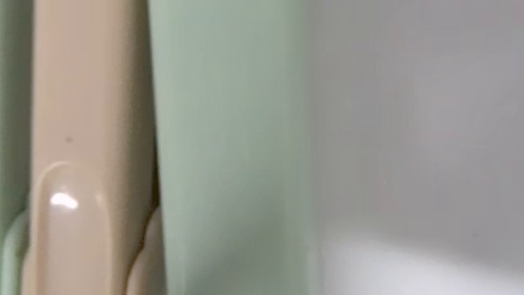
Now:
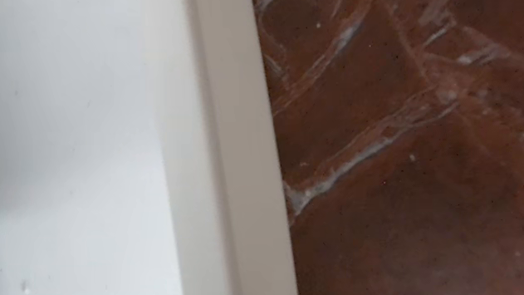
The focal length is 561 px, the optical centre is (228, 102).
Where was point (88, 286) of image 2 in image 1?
out of view
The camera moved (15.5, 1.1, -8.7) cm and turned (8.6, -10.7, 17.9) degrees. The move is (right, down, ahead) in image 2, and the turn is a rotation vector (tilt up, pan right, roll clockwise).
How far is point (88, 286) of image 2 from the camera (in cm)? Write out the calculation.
In image 1: out of view, so can't triangulate
Depth by eye ≈ 17.9 cm
